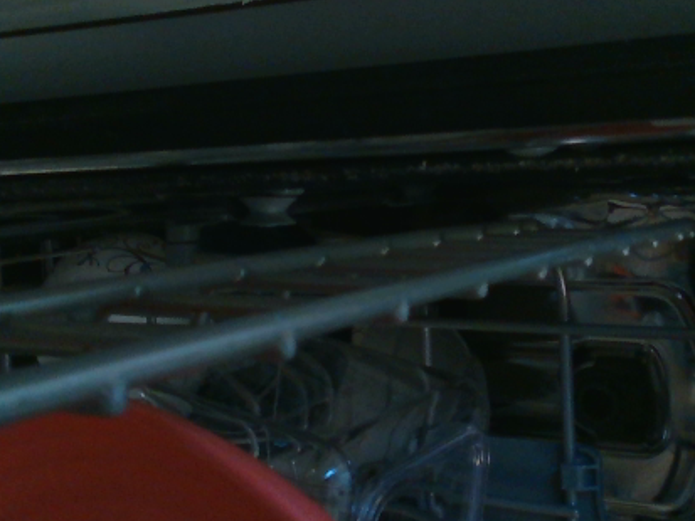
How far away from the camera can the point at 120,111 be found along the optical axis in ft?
1.34

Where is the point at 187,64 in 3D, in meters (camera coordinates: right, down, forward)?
(-0.061, -0.074, 0.383)

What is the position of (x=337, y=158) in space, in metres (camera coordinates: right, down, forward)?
(-0.004, -0.039, 0.388)

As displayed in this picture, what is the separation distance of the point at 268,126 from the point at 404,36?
0.07 metres

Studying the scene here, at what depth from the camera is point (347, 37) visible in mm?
346

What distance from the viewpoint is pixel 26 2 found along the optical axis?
1.070 ft

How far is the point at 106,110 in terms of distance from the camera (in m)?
0.41

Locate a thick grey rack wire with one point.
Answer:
[281,321]

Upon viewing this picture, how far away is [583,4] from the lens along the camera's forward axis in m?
0.31

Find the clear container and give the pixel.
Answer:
(424, 516)

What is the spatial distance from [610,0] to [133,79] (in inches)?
7.49

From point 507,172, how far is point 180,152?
129 mm

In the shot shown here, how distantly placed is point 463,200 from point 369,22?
88 millimetres

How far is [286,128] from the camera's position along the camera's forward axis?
0.37m

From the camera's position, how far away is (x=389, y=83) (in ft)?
1.15

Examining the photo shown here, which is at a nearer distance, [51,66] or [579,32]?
[579,32]

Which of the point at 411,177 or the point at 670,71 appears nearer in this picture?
the point at 670,71

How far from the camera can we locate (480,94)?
1.105 feet
